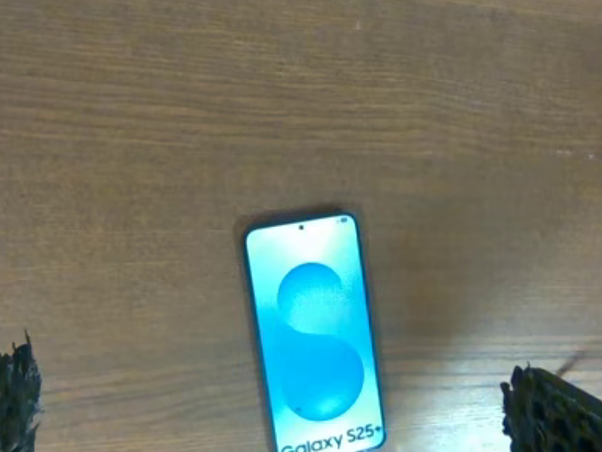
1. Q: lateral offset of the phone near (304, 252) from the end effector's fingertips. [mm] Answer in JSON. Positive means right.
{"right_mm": 14}
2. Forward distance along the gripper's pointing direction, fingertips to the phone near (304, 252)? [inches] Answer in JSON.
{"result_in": 8.1}
